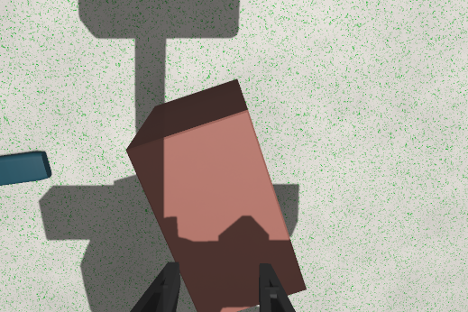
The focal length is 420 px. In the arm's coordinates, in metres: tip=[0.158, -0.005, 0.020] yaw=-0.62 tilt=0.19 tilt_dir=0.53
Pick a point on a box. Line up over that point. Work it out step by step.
Box: pixel (214, 198)
Where the gripper would land: (218, 217)
Offset right in the picture ≈ -0.002 m
Offset up in the picture ≈ 0.010 m
Picture right, in the arm's axes = (cos(yaw), sin(yaw)) = (cos(-0.62), sin(-0.62)) = (0.814, -0.581)
Picture up, in the arm's axes = (-sin(yaw), cos(yaw)) = (0.581, 0.814)
Move = offset right · picture right + offset up · picture up = -0.002 · (0.814, -0.581) + 0.010 · (0.581, 0.814) = (0.004, 0.009) m
Goal = tip + move = (0.158, -0.005) + (0.004, 0.009) = (0.162, 0.004) m
Length of the move = √(0.004² + 0.009²) = 0.010 m
Lined up already (within 0.02 m)? 0.010 < 0.02, so yes
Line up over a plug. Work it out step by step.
Plug: pixel (14, 169)
Where the gripper would land: (218, 217)
Offset right in the picture ≈ -0.135 m
Offset up in the picture ≈ -0.007 m (measured in the arm's xy plane; from this camera angle, the point appears above the landing spot)
Picture right, in the arm's axes = (cos(yaw), sin(yaw)) = (cos(-0.62), sin(-0.62)) = (0.814, -0.581)
Picture up, in the arm's axes = (-sin(yaw), cos(yaw)) = (0.581, 0.814)
Move = offset right · picture right + offset up · picture up = -0.135 · (0.814, -0.581) + (-0.007) · (0.581, 0.814) = (-0.114, 0.073) m
Goal = tip + move = (0.158, -0.005) + (-0.114, 0.073) = (0.044, 0.068) m
Length of the move = √((-0.114)² + 0.073²) = 0.135 m
Lined up already (within 0.02 m)? 0.135 ≥ 0.02, so no
